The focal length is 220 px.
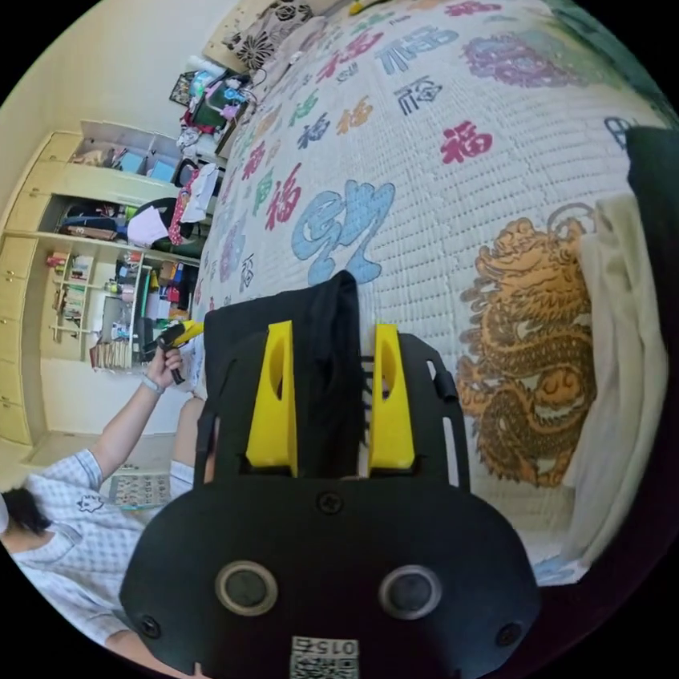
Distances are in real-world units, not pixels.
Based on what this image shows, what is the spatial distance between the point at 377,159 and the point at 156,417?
113.99 inches

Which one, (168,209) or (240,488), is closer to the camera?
(240,488)

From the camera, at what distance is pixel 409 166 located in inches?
5.90

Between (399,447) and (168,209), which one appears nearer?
(399,447)

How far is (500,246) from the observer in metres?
0.106

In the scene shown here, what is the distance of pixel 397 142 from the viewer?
0.157 metres

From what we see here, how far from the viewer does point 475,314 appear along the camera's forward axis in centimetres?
11.8

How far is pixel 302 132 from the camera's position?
28.1cm

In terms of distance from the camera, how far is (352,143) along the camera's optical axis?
0.198 m

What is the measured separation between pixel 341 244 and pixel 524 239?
153 mm

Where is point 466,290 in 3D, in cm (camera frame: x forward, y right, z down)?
(12.3, 7.7, -2.9)

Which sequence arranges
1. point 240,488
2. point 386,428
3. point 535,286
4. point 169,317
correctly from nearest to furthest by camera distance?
point 240,488 < point 386,428 < point 535,286 < point 169,317

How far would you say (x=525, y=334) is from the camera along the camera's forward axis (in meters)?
0.097

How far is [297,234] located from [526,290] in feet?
0.812

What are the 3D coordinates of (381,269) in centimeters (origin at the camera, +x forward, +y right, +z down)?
(16.9, 3.3, -5.4)

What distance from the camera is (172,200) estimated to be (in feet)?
3.969

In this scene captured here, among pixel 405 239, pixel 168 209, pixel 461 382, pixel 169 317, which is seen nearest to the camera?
pixel 461 382

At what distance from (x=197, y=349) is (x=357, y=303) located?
619 mm

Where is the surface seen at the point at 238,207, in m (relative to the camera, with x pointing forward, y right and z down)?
(0.480, -0.258, -0.335)

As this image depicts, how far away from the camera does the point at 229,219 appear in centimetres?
52.6

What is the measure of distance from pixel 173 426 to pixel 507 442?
296.3 centimetres

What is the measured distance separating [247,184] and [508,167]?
569mm
